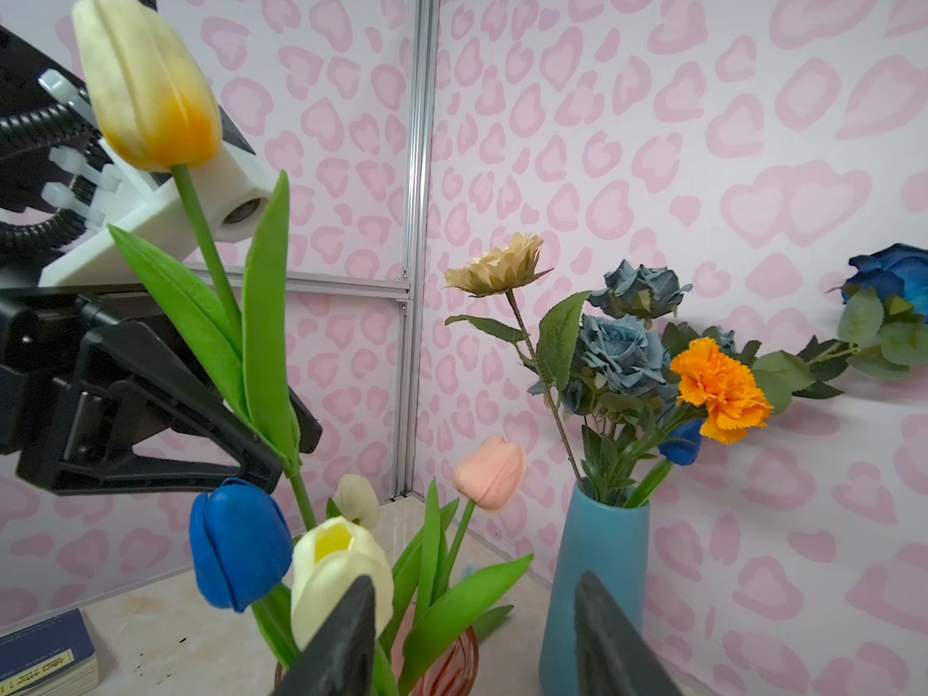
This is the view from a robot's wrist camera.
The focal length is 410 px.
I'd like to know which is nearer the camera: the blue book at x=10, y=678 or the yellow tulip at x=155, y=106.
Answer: the yellow tulip
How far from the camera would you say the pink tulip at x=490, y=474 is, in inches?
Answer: 9.0 in
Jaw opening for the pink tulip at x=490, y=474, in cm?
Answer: 3.4 cm
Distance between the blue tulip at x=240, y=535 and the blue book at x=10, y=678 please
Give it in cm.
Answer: 47.3 cm
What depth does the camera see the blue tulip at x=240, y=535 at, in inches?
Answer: 5.9 in
